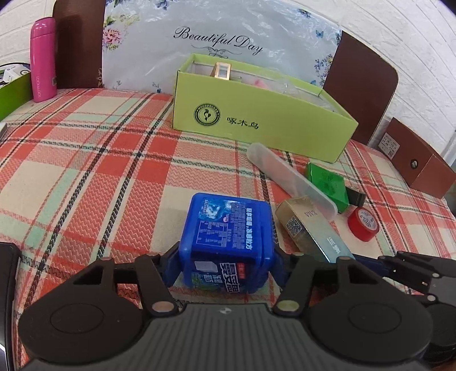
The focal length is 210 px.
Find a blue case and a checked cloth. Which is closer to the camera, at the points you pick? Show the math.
Blue case: pixel (227, 241), depth ~ 11.9 cm
Checked cloth: pixel (99, 177), depth ~ 20.3 cm
Comparison: 11.9 < 20.3
Answer: blue case
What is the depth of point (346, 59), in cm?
34.2
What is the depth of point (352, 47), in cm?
32.0
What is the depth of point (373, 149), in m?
0.47
